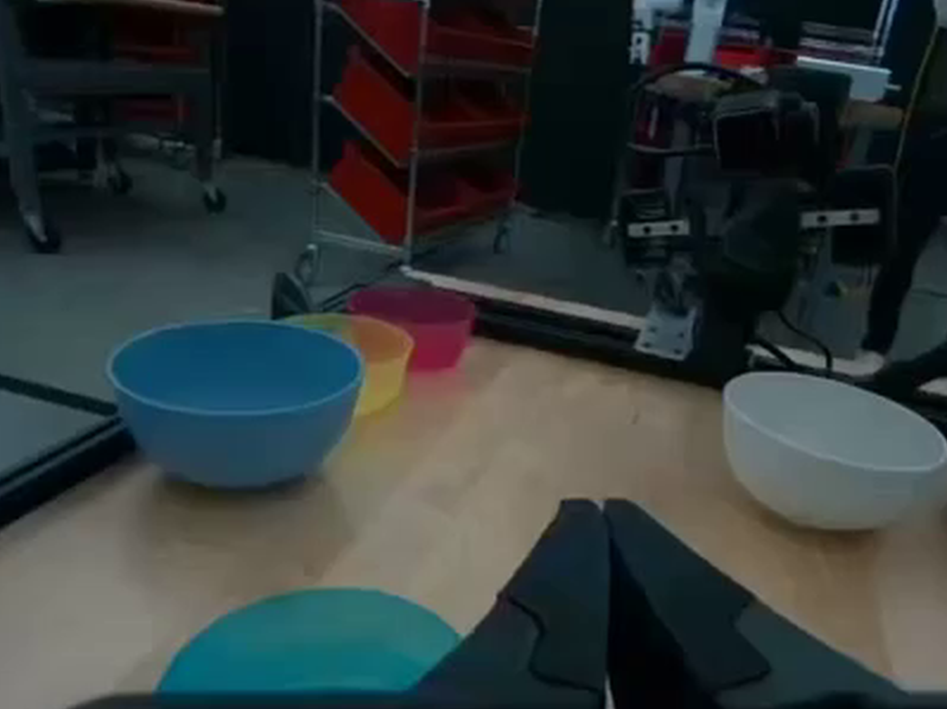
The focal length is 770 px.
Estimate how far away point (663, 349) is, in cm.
77.0
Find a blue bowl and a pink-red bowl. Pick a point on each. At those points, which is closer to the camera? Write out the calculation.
Blue bowl: pixel (233, 387), depth ≈ 53.0 cm
Pink-red bowl: pixel (428, 311), depth ≈ 77.3 cm
Comparison: 53.0 < 77.3
Closer to the camera: blue bowl
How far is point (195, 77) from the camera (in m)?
3.809
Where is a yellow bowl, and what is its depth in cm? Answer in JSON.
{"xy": [380, 340], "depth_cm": 66.6}
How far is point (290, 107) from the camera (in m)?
4.695
